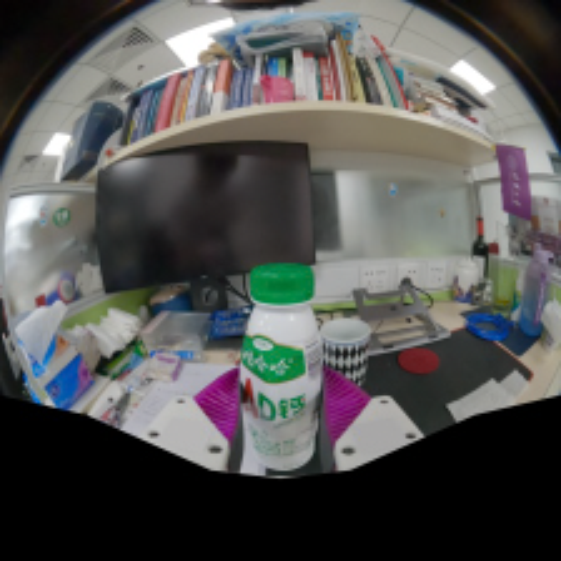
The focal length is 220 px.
deeper object, pixel 138,427 vs pixel 369,422 = pixel 138,427
dark computer monitor pixel = 206,214
3D distance between pixel 141,196 and pixel 164,396 = 429 mm
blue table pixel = blue table not visible
pixel of the cluttered worktop = 427,376
